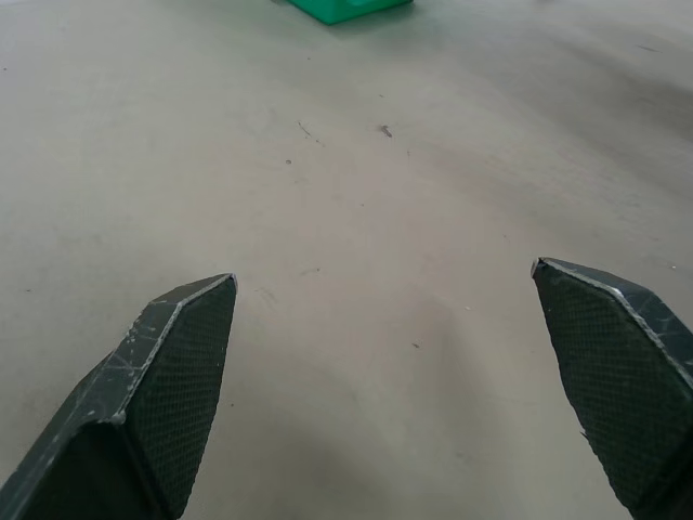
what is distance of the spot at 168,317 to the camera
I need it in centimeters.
That's 7.0 centimeters.

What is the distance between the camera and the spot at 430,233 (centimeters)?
I'd say 15.6 centimeters.

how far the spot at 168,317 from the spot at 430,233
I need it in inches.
Best guess: 4.2 inches.

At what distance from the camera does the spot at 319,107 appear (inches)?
Close to 7.7 inches.

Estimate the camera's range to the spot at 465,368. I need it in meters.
0.123 meters.

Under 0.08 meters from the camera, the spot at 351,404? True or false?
false

